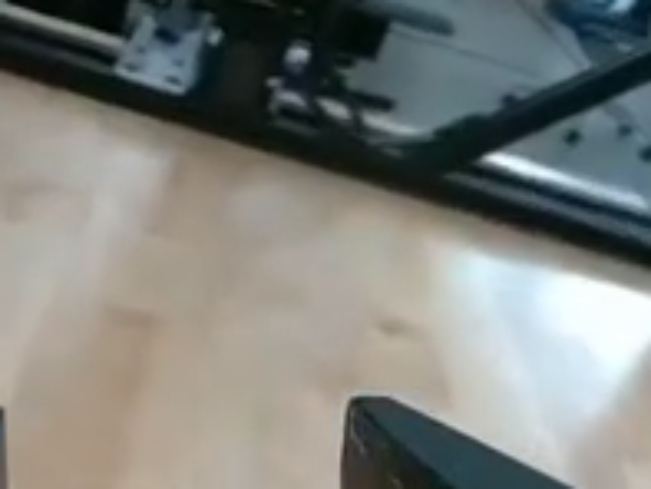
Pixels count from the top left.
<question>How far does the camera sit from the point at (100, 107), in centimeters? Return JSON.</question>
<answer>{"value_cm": 71.7}</answer>
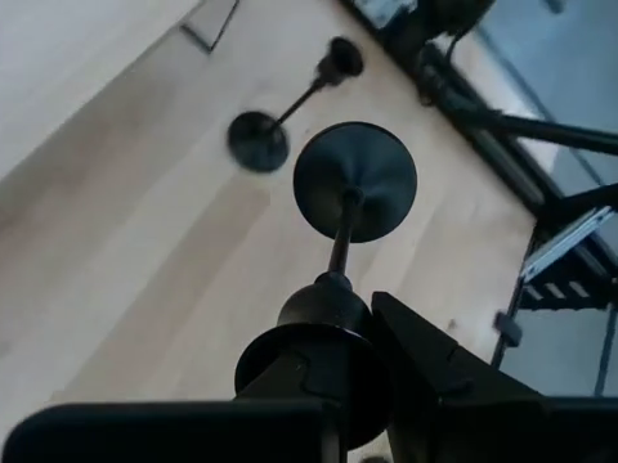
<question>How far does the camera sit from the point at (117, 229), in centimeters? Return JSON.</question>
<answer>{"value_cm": 36.3}</answer>
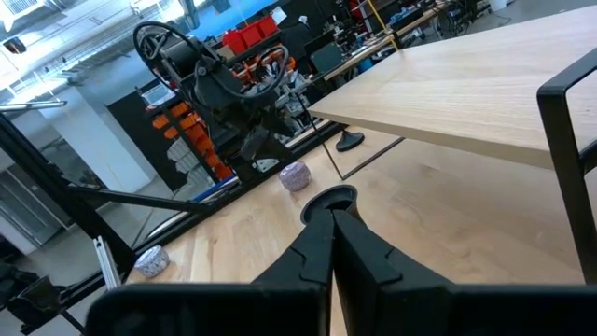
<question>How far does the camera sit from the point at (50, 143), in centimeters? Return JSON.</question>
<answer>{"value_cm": 411.9}</answer>
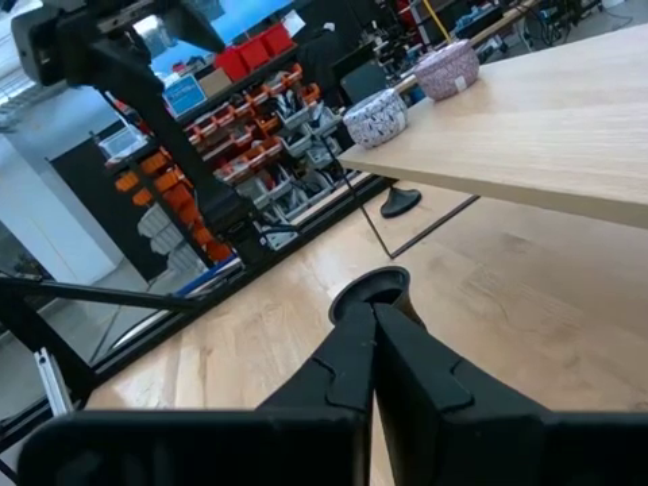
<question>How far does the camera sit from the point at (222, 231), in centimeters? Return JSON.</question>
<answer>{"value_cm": 73.6}</answer>
